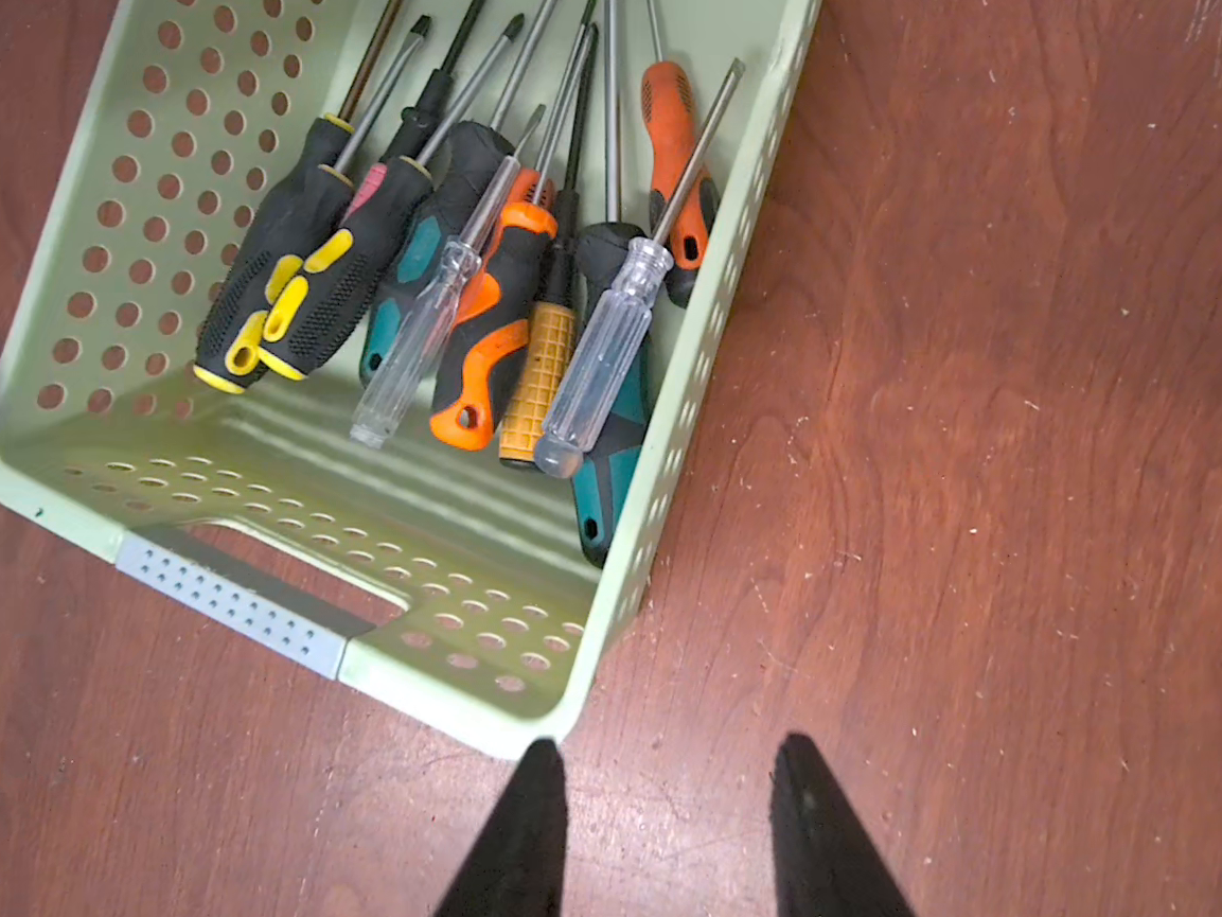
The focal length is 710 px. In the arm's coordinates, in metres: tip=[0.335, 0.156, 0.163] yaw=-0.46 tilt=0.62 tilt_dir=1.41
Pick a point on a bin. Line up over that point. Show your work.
Bin: pixel (453, 682)
Where the gripper would land: (779, 597)
Offset right in the picture: about -0.076 m
Offset up in the picture: about -0.011 m
Picture right, in the arm's axes = (cos(yaw), sin(yaw)) = (cos(-0.46), sin(-0.46)) = (0.896, -0.444)
Picture up, in the arm's axes = (-sin(yaw), cos(yaw)) = (0.444, 0.896)
Move = offset right * picture right + offset up * picture up = -0.076 * (0.896, -0.444) + (-0.011) * (0.444, 0.896) = (-0.073, 0.024) m
New position = tip + move = (0.335, 0.156) + (-0.073, 0.024) = (0.262, 0.180) m
Distance to move = sqrt((-0.073)^2 + 0.024^2) = 0.077 m
Lined up before the move (within 0.02 m)? 0.077 >= 0.02, so no
